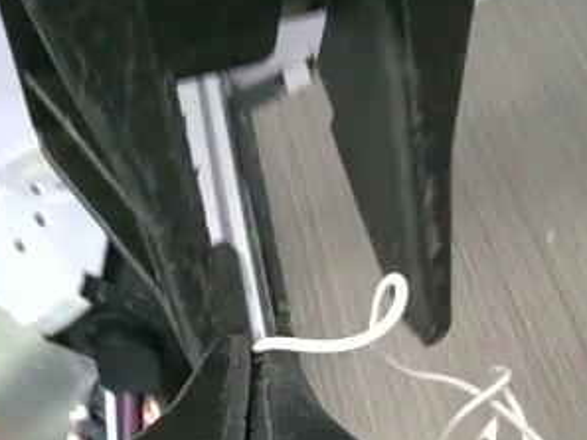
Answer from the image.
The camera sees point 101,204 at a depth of 188 millimetres.
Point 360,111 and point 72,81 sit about 64 millimetres from each other.
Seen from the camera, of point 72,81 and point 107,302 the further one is point 107,302.
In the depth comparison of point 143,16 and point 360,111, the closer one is point 143,16.
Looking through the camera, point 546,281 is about 489 millimetres away.
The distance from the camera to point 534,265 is 499 millimetres.
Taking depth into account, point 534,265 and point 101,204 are 361 millimetres apart.
